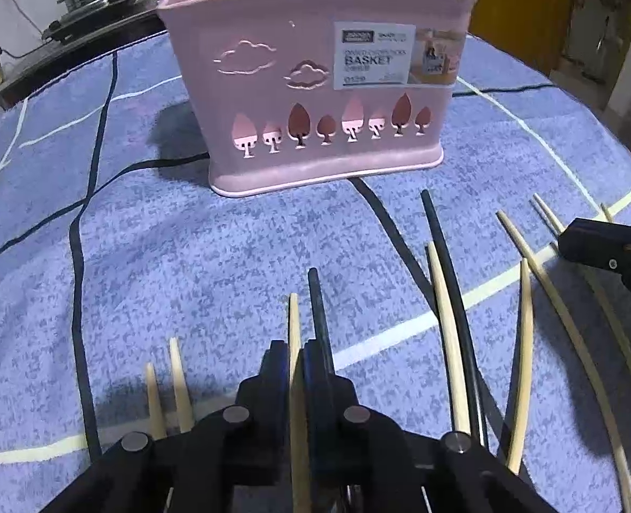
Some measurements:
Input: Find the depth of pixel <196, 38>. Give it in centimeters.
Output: about 10.5 centimetres
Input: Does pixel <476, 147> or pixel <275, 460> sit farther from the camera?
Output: pixel <476, 147>
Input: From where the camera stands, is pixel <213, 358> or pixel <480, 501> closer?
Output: pixel <480, 501>
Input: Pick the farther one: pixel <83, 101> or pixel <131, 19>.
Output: pixel <131, 19>
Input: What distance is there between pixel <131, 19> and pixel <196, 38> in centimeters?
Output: about 98.1 centimetres
